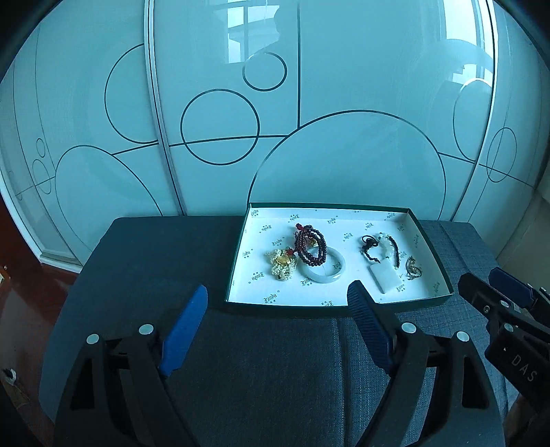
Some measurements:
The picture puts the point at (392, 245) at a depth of 35 centimeters.
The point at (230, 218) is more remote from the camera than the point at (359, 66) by 17 centimeters.
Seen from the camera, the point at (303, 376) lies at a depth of 20 centimeters.
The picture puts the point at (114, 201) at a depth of 44 centimeters.
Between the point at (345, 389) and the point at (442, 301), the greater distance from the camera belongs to the point at (442, 301).
